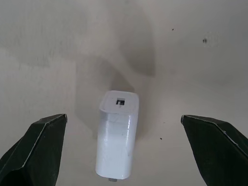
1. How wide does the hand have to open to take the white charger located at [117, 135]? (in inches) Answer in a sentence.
The true width of the white charger located at [117, 135] is 0.9 inches.
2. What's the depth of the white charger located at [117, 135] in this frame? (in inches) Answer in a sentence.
The white charger located at [117, 135] is at a depth of 4.6 inches.
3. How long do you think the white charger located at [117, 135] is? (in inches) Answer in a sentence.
Taking its longest dimension, the white charger located at [117, 135] measures about 2.3 inches.
